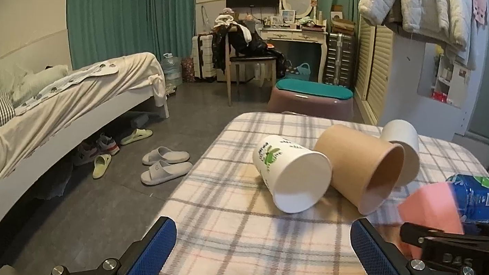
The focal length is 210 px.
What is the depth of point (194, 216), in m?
0.223
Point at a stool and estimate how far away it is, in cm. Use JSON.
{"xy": [290, 95], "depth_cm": 75.8}
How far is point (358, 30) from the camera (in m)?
1.939
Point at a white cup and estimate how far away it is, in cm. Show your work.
Position in the image: (296, 173)
Edge pixels: (265, 184), (322, 153)
Size in pixels = √((322 - 265)² + (184 - 153)²) = 65 px
True size ≈ 6.5 cm
Distance = focal length × true size / size in pixels = 210 × 6.5 / 65 = 21.0 cm
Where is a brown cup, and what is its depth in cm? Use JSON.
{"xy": [367, 164], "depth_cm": 18.8}
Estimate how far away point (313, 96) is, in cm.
73.2
